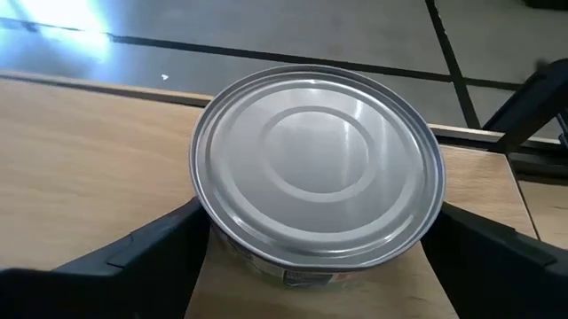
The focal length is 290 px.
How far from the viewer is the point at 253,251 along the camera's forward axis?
0.079m

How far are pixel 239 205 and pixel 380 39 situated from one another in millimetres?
1685

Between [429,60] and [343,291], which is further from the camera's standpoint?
[429,60]

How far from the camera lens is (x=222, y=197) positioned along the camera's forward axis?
8.6 cm

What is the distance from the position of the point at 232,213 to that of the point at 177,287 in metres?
0.026

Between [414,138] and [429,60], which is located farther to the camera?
[429,60]

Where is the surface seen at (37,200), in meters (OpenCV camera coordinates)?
(-0.094, 0.016, 0.107)

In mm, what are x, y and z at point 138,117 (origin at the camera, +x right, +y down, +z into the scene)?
(-69, -19, 133)

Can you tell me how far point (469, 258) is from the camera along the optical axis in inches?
3.07

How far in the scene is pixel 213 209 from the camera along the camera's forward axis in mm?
83

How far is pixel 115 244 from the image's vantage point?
7.0 cm

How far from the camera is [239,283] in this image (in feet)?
0.336

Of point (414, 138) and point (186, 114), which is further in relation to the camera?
point (186, 114)

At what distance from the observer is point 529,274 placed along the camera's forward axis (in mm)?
61

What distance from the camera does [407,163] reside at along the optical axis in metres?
0.095

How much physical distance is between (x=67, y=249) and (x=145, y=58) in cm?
142.8

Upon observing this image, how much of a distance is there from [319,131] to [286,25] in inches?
63.17
